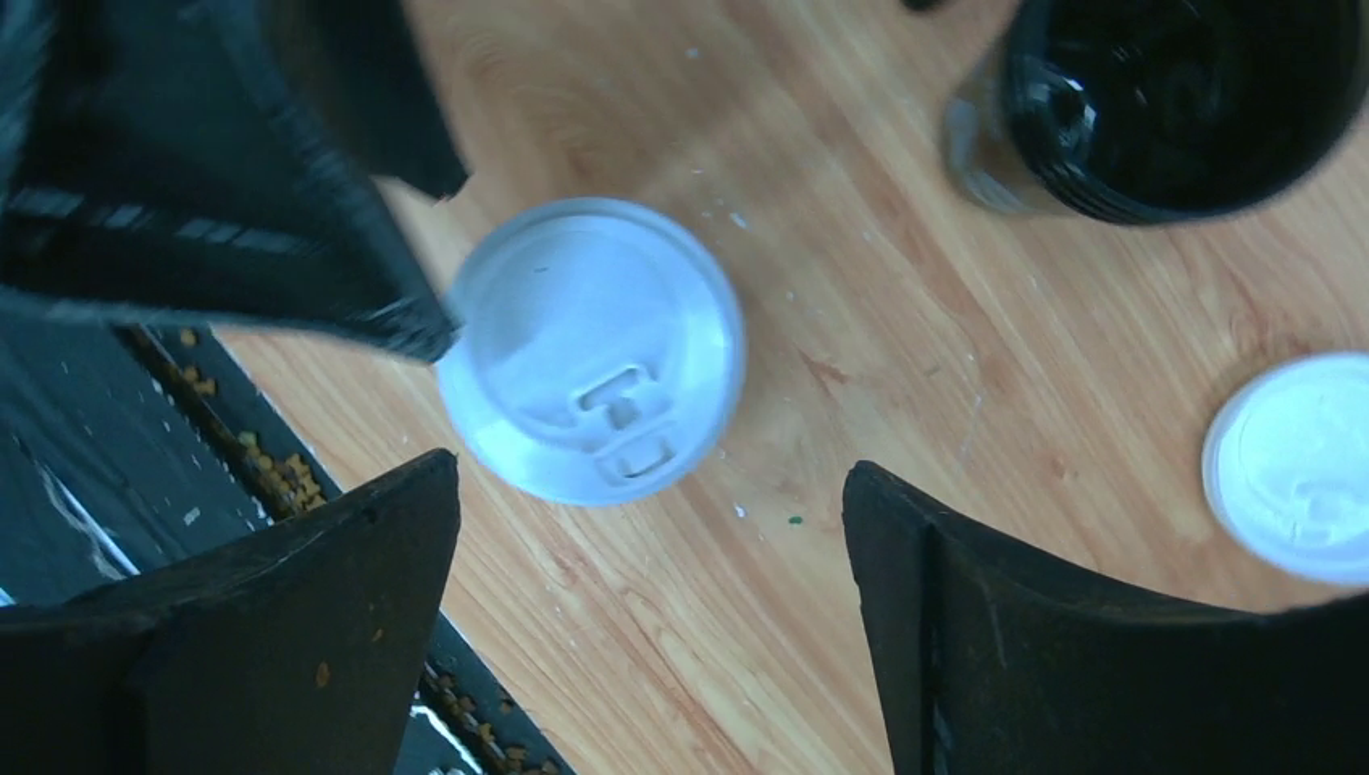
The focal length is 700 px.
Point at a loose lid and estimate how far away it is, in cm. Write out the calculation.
Location: (1300, 469)
Endpoints: (1285, 364), (1285, 570)
Size in pixels = 570 - 364 = 206 px
True size: about 8.9 cm
Distance from the camera = focal length * true size / size in pixels = 700 * 8.9 / 206 = 30.2 cm
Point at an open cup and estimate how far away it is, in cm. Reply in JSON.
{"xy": [1187, 97], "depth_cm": 22.8}
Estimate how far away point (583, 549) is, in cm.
31.1
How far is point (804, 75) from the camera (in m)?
0.284
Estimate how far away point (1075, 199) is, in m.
0.192
